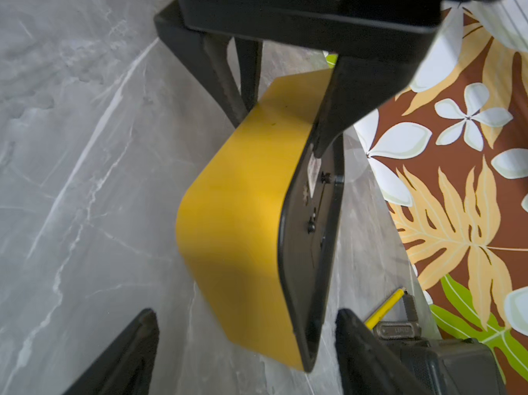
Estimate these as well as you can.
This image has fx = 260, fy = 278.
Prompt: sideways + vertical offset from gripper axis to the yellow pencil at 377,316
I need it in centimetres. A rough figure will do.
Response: right by 16 and down by 20

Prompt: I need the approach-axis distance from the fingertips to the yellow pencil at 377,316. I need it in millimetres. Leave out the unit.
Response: 153

